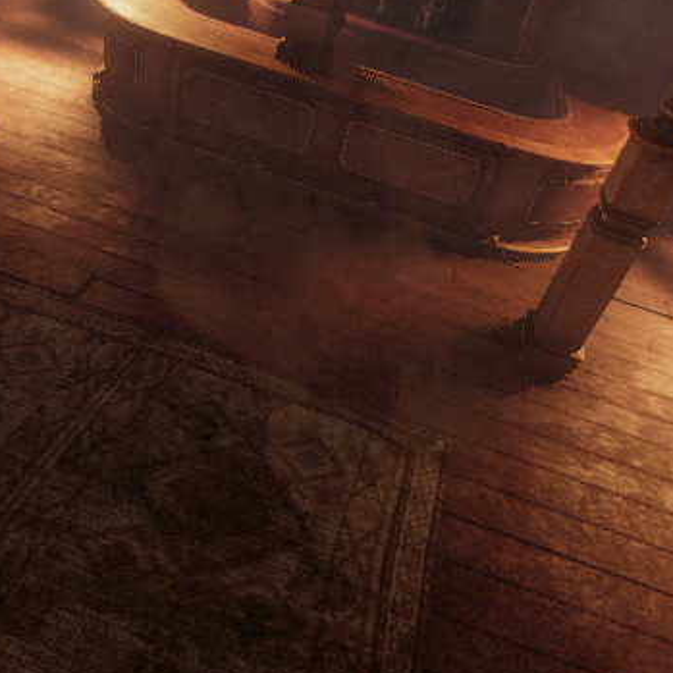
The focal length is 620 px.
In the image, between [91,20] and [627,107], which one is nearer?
[627,107]

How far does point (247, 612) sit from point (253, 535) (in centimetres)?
32

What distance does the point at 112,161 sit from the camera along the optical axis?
4866mm

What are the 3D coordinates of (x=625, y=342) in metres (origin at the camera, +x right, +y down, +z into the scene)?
(2.16, 0.02, 4.58)

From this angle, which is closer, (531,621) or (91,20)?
(531,621)

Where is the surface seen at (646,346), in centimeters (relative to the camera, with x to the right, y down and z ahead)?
(233, 5, 461)

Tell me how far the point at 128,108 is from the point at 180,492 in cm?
378

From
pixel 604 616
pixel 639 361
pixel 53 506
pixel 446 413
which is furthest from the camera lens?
pixel 639 361

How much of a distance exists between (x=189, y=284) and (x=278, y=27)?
3.77 m

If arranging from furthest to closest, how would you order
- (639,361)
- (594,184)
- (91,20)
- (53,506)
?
(91,20) > (594,184) > (639,361) > (53,506)

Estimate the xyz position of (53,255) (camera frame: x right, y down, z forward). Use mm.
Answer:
(-1789, -534, 3903)

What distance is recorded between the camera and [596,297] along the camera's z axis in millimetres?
3729

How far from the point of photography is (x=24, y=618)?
94.6 inches

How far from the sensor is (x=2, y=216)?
407cm

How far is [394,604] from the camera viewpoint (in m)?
2.75

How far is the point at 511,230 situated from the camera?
4994mm

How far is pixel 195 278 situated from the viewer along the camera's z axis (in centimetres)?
404

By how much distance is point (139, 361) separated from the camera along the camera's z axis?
3383 millimetres

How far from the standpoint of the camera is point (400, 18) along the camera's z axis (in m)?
6.30

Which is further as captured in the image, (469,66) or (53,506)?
(469,66)

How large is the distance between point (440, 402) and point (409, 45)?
415 cm

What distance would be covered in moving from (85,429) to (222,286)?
4.46ft

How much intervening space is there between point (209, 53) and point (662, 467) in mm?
4187
